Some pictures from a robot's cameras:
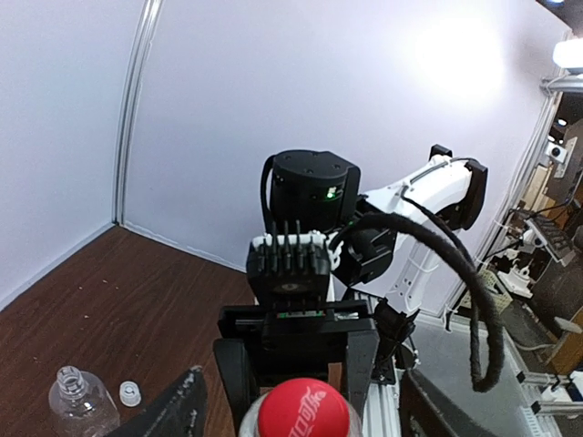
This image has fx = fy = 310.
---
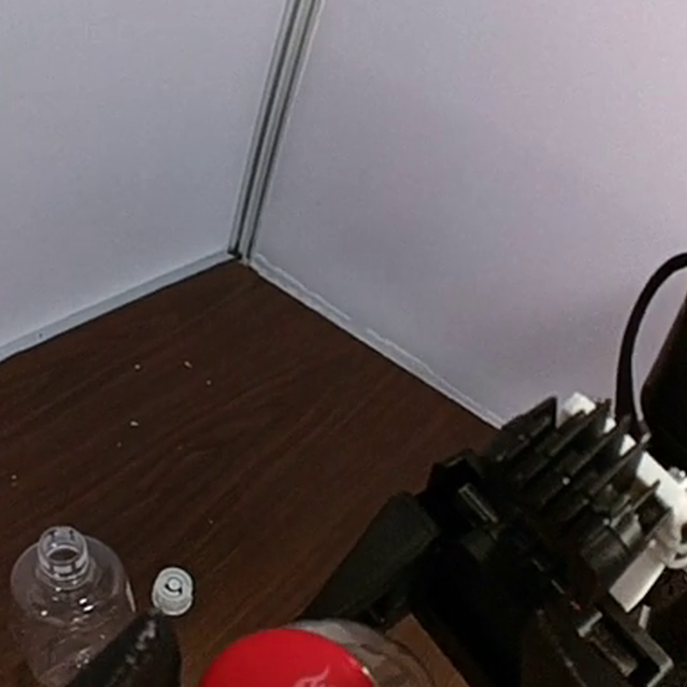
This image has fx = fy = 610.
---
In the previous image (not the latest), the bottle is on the left.
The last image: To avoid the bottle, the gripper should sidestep right.
